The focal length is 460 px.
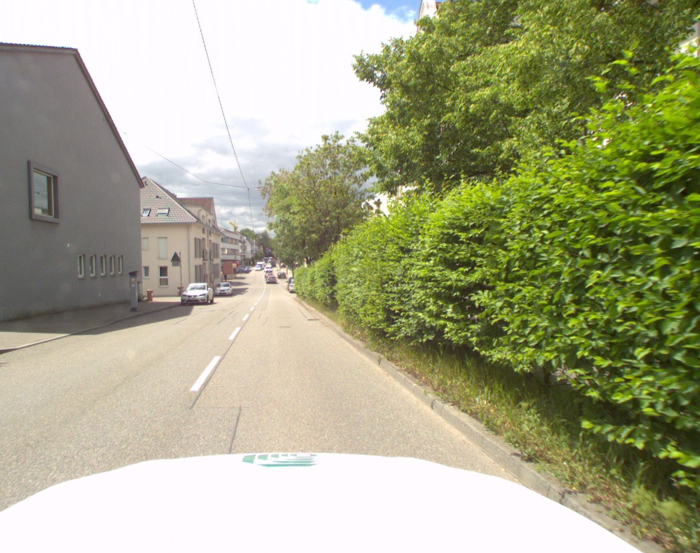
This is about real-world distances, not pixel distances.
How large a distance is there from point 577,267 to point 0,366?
31.1ft

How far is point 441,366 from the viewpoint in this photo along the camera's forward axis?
6024 millimetres

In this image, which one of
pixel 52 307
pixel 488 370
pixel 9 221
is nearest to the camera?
pixel 488 370

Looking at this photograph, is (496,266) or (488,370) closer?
(496,266)

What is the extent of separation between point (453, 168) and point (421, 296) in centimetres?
501

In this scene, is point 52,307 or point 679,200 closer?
point 679,200

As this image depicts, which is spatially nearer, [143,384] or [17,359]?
[143,384]

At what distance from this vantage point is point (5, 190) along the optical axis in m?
15.5

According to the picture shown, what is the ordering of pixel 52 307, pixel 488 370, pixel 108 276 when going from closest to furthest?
pixel 488 370 < pixel 52 307 < pixel 108 276

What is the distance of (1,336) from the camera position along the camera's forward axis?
464 inches

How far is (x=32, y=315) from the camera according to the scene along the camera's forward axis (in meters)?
17.2

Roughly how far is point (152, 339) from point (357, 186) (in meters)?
12.1

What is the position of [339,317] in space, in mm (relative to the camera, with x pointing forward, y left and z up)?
(14539, 429, -1251)

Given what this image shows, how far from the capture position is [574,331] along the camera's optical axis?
3198 mm

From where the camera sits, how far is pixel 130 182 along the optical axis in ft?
100

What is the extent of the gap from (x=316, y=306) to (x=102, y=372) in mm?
14766

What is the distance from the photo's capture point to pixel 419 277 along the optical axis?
6697 mm

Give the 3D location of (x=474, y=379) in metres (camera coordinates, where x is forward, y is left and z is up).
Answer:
(5.57, -1.34, -1.15)

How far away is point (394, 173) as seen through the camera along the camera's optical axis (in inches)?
580

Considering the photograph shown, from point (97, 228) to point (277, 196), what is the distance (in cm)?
1154

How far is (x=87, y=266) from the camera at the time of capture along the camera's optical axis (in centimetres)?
2297

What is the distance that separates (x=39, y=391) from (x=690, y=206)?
7214mm

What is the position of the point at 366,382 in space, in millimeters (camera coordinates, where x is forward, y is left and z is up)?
(7034, -190, -1569)
